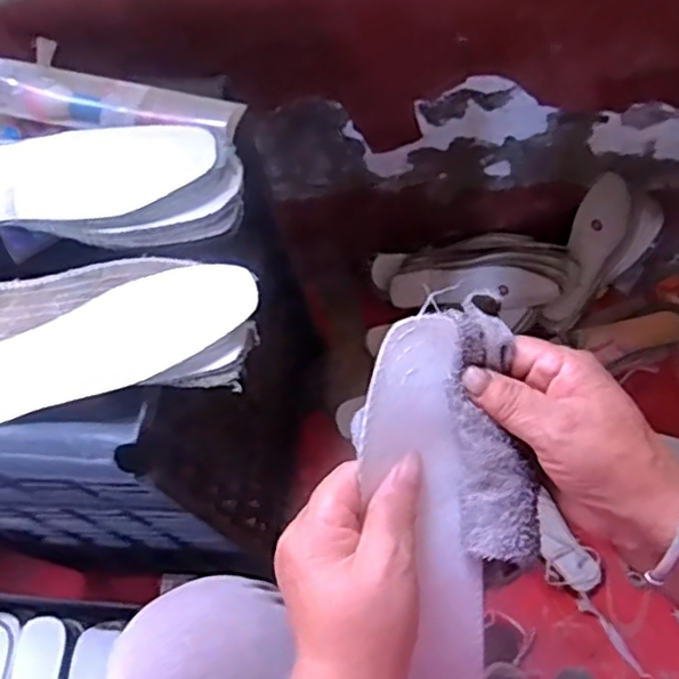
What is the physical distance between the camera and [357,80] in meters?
0.76

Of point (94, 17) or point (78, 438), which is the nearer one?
point (78, 438)

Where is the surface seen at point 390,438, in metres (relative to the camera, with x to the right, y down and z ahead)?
(0.025, 0.048, 0.332)

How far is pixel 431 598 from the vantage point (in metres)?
0.35

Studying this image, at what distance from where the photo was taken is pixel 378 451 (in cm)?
33.0

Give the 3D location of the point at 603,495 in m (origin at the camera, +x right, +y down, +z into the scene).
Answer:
(0.120, 0.071, 0.303)

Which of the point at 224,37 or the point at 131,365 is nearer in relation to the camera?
the point at 131,365

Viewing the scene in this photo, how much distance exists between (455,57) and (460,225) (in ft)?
0.83

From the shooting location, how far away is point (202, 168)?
0.51 metres

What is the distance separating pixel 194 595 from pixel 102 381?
15.4 cm

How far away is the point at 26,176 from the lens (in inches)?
20.68

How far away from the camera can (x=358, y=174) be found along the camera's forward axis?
0.88 m

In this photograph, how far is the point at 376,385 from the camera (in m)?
0.33

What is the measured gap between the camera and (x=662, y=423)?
2.809ft

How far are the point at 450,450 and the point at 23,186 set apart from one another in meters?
0.36

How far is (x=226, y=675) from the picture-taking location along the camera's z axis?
38.2cm

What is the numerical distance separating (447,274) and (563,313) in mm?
166

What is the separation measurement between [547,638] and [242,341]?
1.802 feet

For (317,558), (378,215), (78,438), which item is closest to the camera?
(317,558)

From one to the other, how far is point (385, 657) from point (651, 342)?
28.80 inches

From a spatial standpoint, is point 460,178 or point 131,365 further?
point 460,178

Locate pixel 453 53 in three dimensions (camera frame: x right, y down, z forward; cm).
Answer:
(11.8, -28.5, 72.8)

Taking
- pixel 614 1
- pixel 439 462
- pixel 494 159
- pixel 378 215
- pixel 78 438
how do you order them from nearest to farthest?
pixel 439 462 → pixel 78 438 → pixel 614 1 → pixel 494 159 → pixel 378 215
